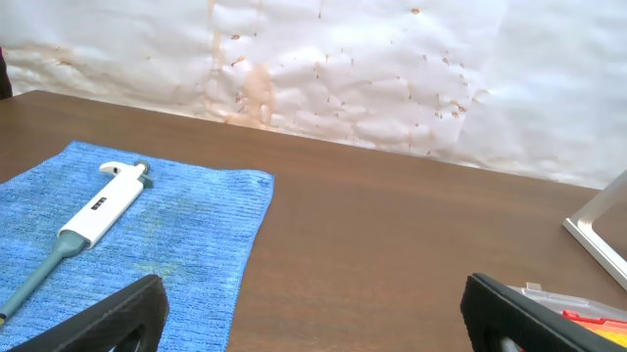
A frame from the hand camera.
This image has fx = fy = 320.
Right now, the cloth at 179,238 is 26.9 centimetres from the gripper tips.
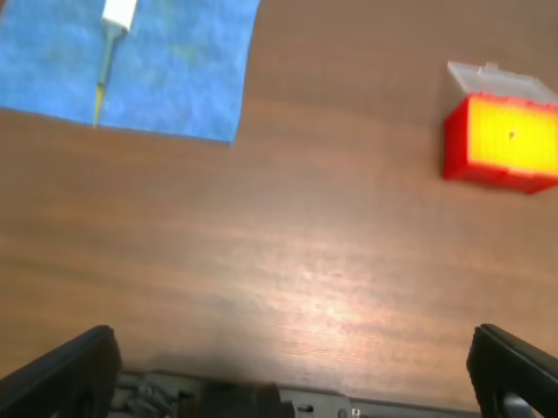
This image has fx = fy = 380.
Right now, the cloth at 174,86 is 41.0 centimetres from the gripper tips.
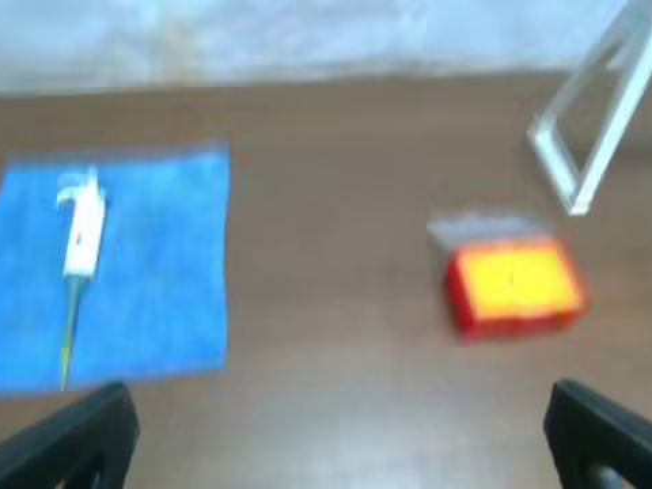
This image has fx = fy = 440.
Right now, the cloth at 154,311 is 42.6 centimetres from the gripper tips.
